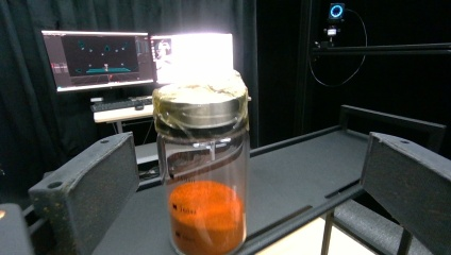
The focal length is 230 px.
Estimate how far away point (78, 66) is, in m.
1.339
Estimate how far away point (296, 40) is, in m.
1.301
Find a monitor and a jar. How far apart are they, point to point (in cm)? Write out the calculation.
Monitor: pixel (99, 61), depth ~ 138.6 cm
Jar: pixel (201, 106), depth ~ 10.9 cm
Offset in the image plane ~ 84.8 cm
Depth offset = 138.6 - 10.9 = 127.7 cm
Total distance = sqrt(offset in the image plane**2 + depth offset**2) = sqrt(84.8**2 + 127.7**2) = 153.3 cm
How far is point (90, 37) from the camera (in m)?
1.344
